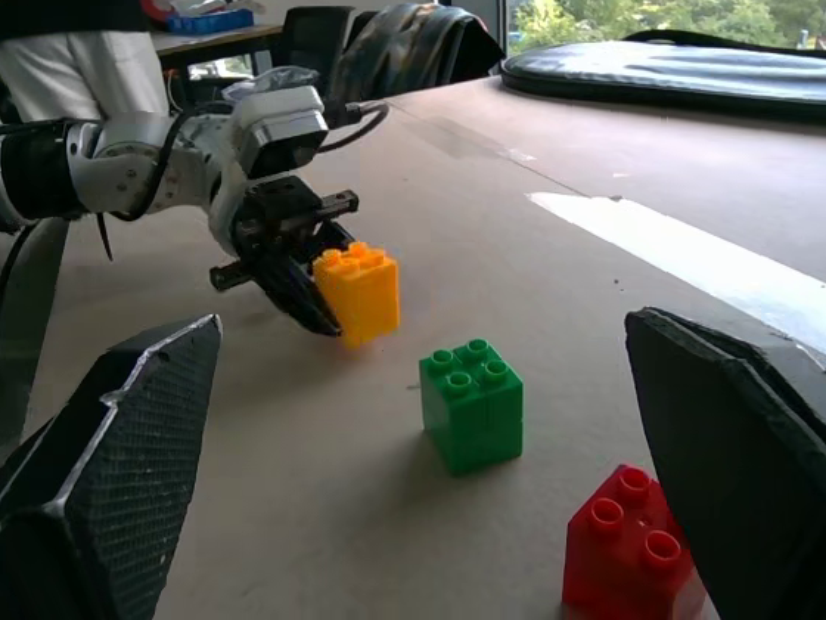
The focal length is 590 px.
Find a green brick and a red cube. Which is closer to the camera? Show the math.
Green brick: at (469, 390), depth ~ 22.1 cm
Red cube: at (627, 567), depth ~ 15.6 cm
Compare the depths: 15.6 < 22.1
Closer: red cube
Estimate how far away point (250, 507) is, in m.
0.228
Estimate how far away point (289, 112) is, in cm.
30.8
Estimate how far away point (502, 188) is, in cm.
47.7
